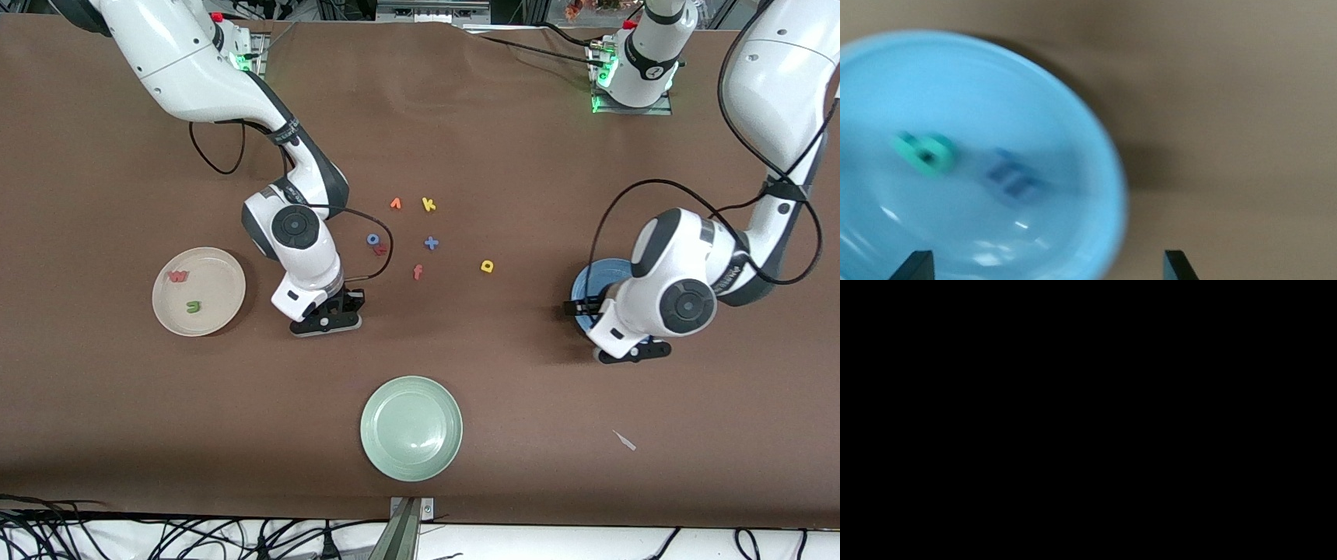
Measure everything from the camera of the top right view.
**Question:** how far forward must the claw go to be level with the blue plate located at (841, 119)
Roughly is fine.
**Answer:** around 0.06 m

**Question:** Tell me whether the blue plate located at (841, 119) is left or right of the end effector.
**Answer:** left

